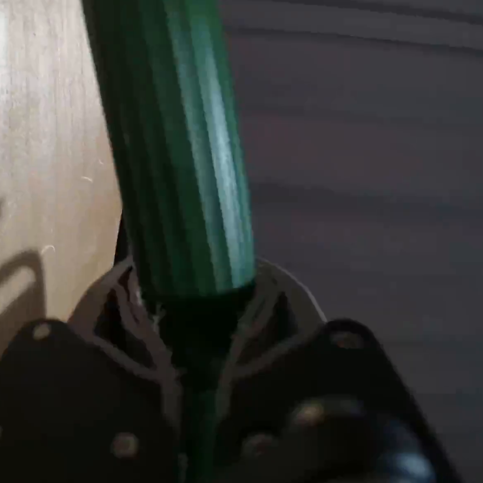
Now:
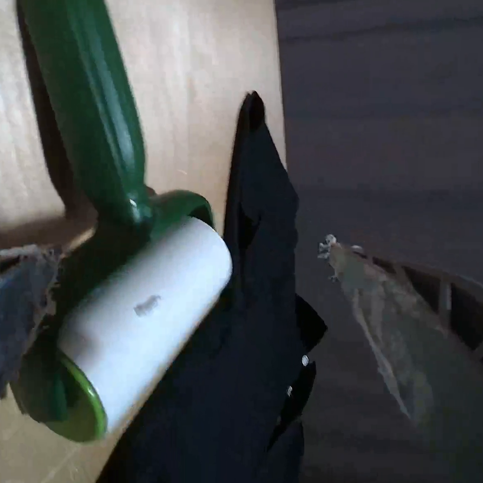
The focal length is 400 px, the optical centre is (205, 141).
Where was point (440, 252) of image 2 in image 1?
[290, 244]
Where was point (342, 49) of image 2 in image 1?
[227, 44]
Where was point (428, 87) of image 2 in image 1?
[299, 92]
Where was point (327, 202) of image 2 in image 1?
hidden
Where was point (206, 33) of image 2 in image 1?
hidden
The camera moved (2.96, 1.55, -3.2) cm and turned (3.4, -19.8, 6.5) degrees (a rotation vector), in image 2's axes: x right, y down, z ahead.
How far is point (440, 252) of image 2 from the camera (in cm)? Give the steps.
Match in image 1: (290, 244)
Lens distortion: too large to triangulate
Estimated depth ≈ 97.8 cm
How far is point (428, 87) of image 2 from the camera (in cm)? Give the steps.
Match in image 1: (299, 92)
Lens distortion: too large to triangulate
Estimated depth ≈ 89.5 cm
